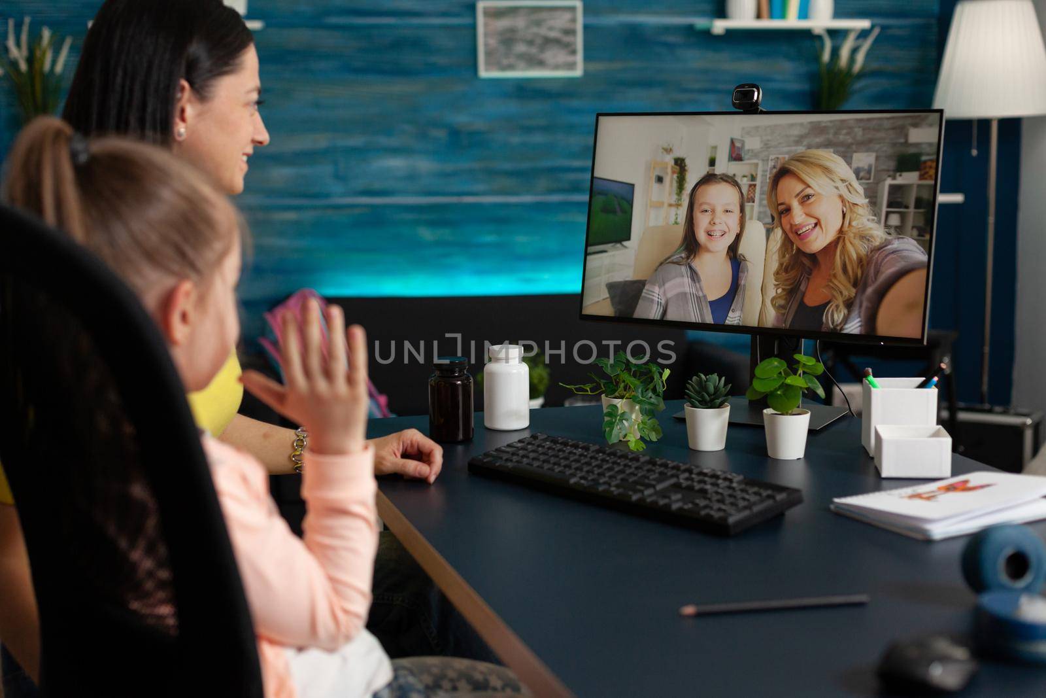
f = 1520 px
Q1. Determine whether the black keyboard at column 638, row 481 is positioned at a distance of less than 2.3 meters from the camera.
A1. yes

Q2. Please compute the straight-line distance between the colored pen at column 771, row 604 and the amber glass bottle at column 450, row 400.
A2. From the colored pen at column 771, row 604 to the amber glass bottle at column 450, row 400 it is 0.68 meters.

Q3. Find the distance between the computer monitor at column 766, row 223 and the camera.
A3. From where the picture was taken, the computer monitor at column 766, row 223 is about 2.12 meters away.

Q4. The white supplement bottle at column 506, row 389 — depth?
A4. The white supplement bottle at column 506, row 389 appears at a camera distance of 2.12 meters.

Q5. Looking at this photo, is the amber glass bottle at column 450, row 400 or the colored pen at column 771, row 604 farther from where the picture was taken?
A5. Measured from the camera, the farther of the amber glass bottle at column 450, row 400 and the colored pen at column 771, row 604 is the amber glass bottle.

